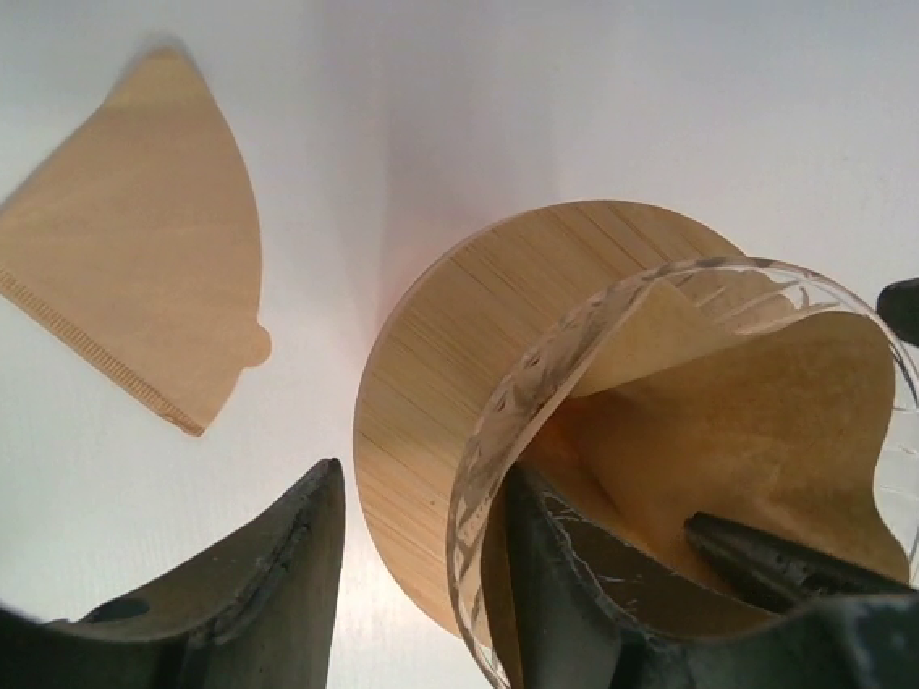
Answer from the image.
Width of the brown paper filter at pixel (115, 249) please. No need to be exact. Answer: 10 cm.
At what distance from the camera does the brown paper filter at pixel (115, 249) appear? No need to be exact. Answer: 28 cm.
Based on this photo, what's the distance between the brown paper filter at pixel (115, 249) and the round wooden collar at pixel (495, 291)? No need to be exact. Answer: 19 cm.
